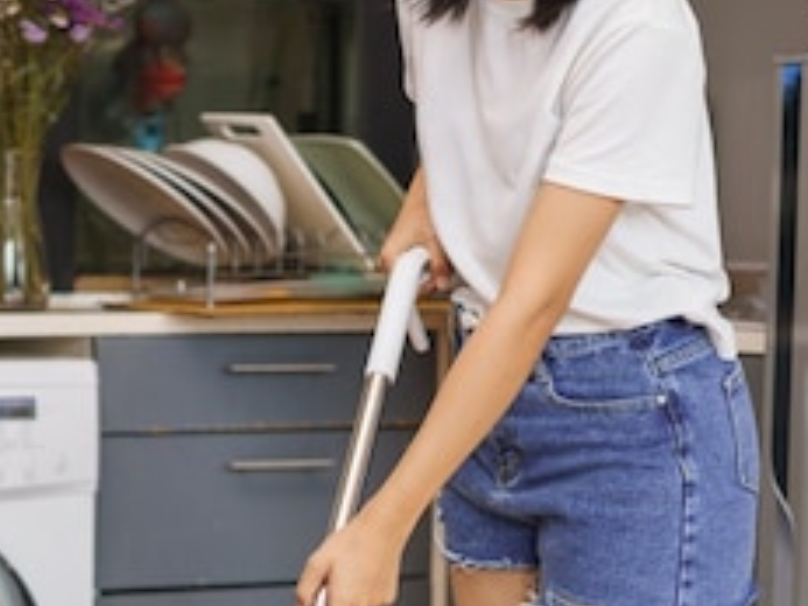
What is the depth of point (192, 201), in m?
3.895
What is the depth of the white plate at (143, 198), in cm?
394.7
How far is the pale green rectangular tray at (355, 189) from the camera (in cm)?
408.6
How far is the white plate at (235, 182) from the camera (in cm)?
392.2
